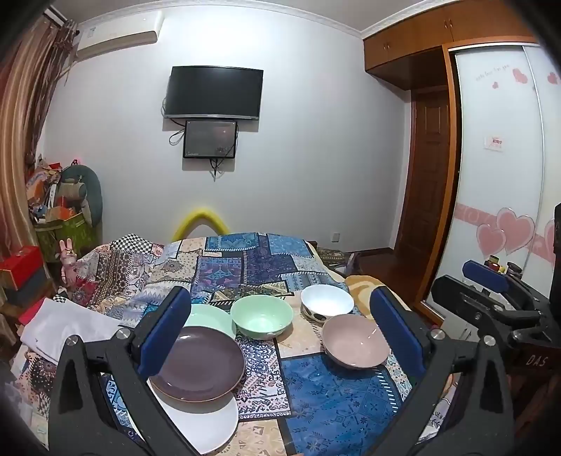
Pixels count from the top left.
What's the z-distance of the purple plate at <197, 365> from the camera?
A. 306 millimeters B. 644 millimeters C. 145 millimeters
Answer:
A
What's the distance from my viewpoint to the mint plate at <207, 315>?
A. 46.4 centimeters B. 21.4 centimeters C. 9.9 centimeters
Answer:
A
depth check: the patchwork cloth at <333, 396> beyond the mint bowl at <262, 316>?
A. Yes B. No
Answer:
B
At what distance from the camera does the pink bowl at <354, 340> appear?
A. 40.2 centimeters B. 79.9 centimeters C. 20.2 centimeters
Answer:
A
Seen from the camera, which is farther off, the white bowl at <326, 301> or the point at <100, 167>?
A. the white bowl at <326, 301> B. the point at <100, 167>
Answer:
B
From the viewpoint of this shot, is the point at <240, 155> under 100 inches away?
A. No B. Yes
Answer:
B
